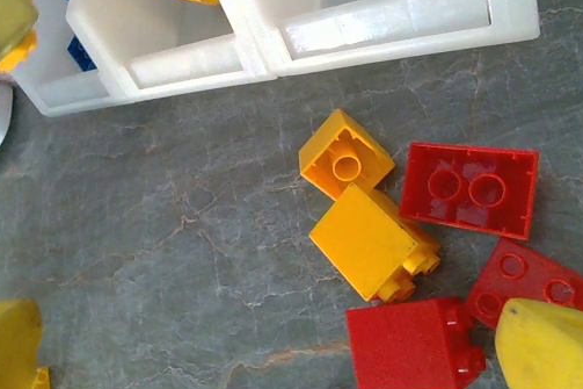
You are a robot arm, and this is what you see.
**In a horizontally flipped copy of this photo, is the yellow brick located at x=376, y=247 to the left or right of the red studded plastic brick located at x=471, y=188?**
right

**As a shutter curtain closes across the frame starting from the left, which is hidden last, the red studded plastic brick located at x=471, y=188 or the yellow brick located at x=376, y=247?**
the red studded plastic brick

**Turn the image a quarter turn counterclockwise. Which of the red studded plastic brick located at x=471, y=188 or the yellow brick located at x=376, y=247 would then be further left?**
the red studded plastic brick

